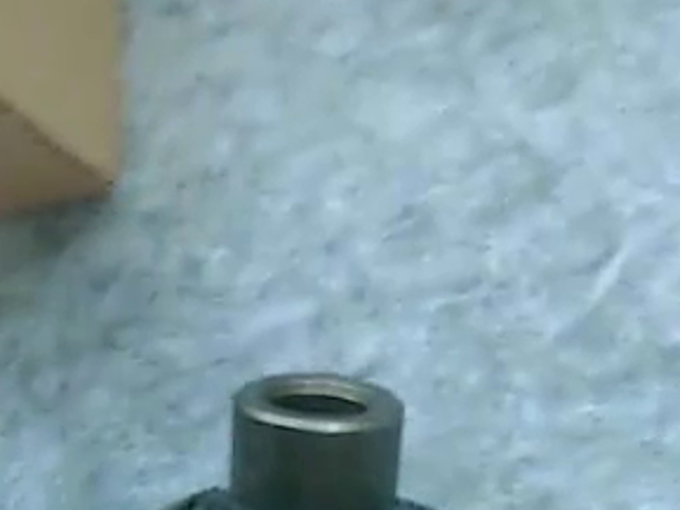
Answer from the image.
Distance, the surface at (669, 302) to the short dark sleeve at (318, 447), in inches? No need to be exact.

approx. 3 in

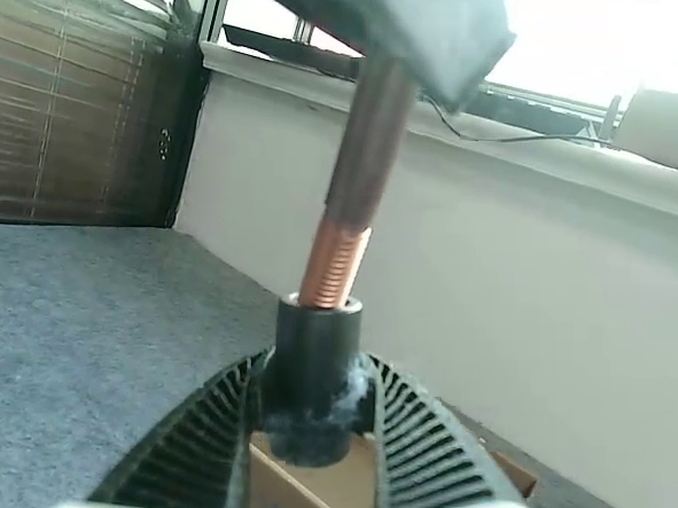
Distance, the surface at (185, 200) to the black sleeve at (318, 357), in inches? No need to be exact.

approx. 27 in

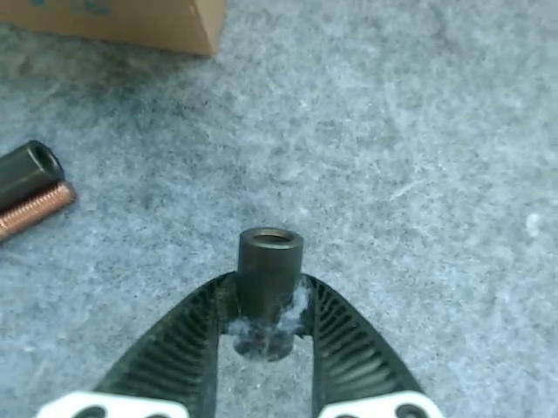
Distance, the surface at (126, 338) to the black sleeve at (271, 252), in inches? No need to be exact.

approx. 3 in

